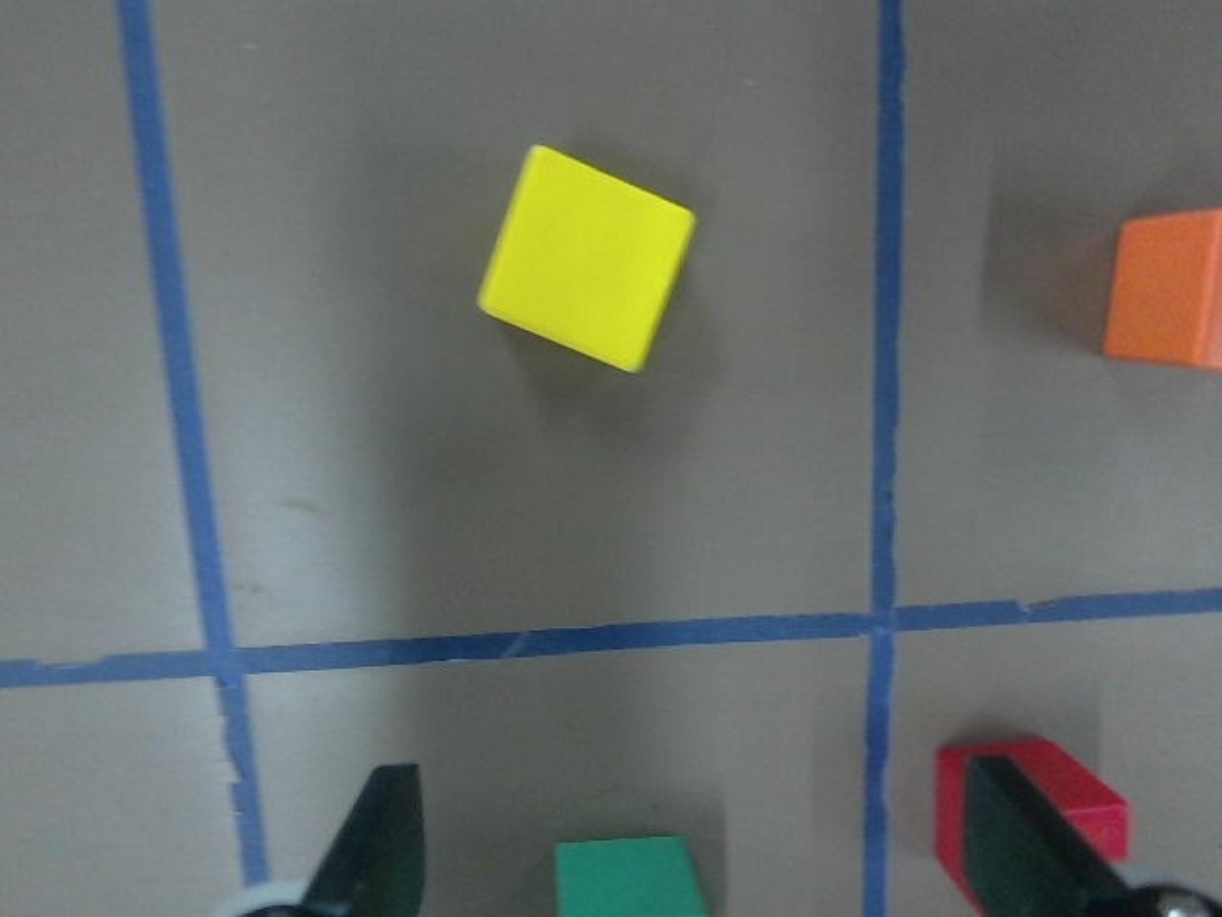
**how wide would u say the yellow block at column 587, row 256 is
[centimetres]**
5.1 centimetres

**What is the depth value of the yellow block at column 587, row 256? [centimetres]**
25.3 centimetres

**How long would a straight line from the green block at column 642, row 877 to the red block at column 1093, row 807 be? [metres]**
0.158 metres

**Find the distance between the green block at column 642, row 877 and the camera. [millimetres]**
315 millimetres

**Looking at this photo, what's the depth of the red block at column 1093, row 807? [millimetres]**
304 millimetres

